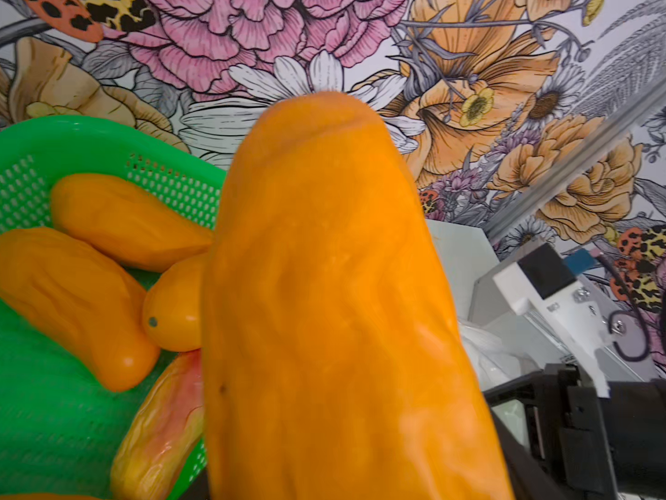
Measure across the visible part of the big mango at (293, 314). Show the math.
Physical span ≈ 6.1 cm
Edges: (201, 317), (455, 309)
Span in pixels = √((455 - 201)² + (317 - 309)²) = 254 px
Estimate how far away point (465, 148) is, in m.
0.574
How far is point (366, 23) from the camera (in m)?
0.353
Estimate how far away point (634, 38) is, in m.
0.490
